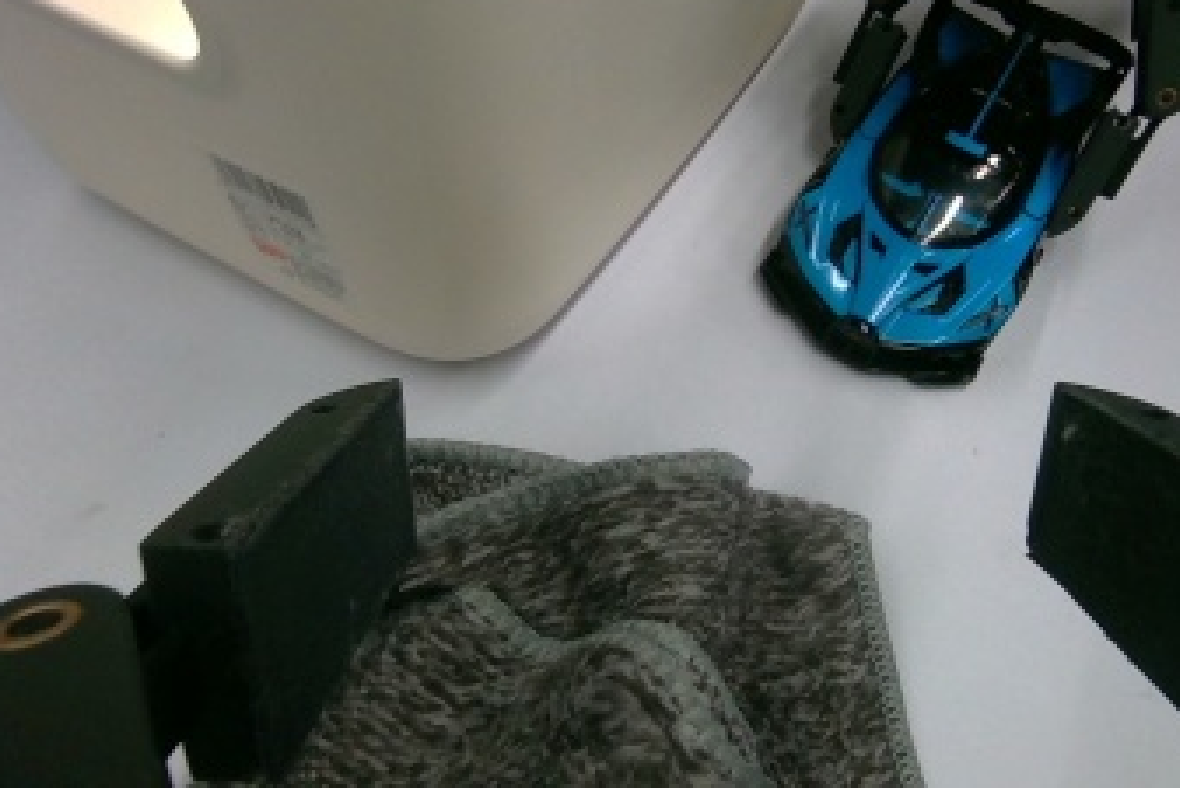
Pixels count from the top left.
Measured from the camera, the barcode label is 161 mm away.
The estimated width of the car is 63 mm.
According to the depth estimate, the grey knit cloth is 128 mm from the camera.
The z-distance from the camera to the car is 211 mm.
